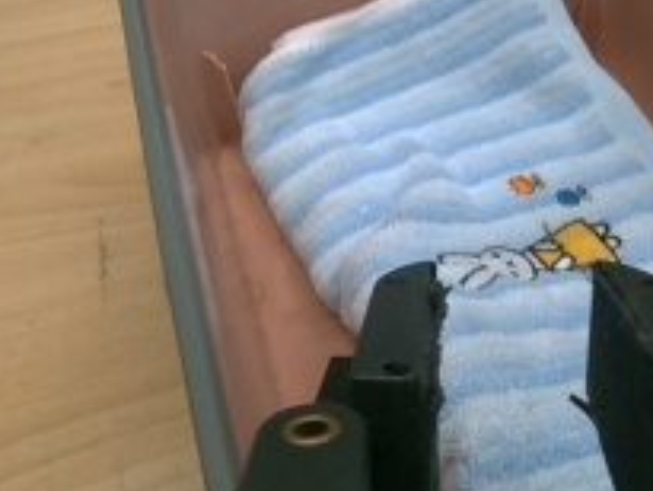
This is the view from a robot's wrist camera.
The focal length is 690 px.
Pixel (262, 173) has a depth from the camera of 0.259 metres.
Pixel (492, 285) has a depth from the camera of 0.195 metres.
In camera coordinates, pixel (533, 463) has a depth of 0.146 metres.
Pixel (262, 173) lies at a distance from pixel (234, 129) of about 0.034 metres.
